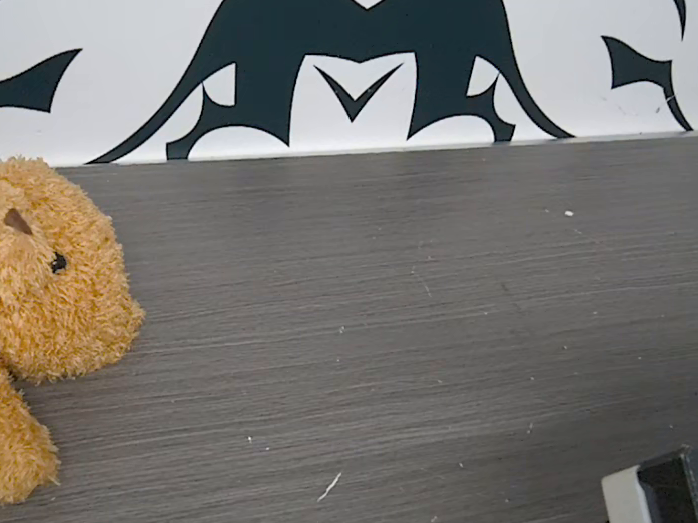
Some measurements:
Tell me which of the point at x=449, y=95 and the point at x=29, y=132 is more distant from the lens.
the point at x=449, y=95
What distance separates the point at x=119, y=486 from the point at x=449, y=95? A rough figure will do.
around 50 centimetres
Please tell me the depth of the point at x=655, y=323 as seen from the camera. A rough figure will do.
around 54 centimetres
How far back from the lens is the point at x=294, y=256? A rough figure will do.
around 54 centimetres
